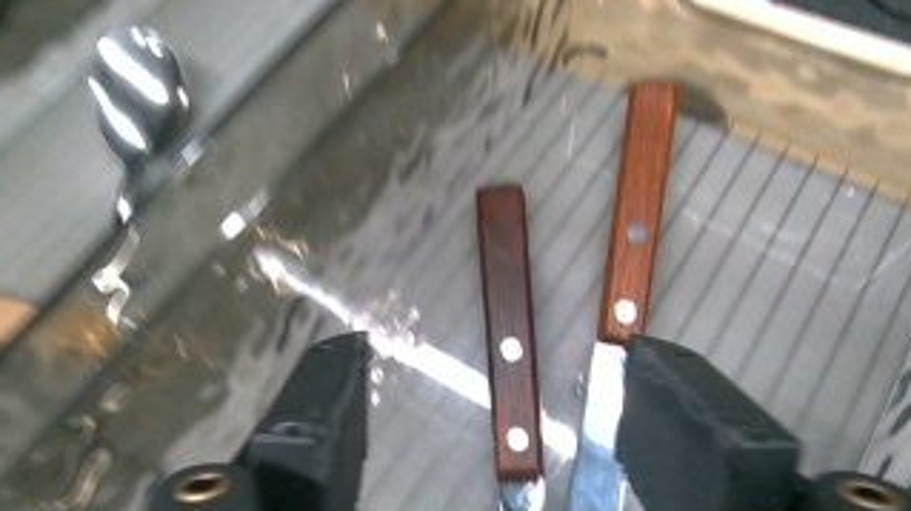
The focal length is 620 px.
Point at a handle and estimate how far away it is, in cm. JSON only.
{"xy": [498, 198], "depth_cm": 20.5}
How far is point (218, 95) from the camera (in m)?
0.251
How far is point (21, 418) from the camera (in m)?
0.134
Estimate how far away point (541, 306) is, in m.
0.200
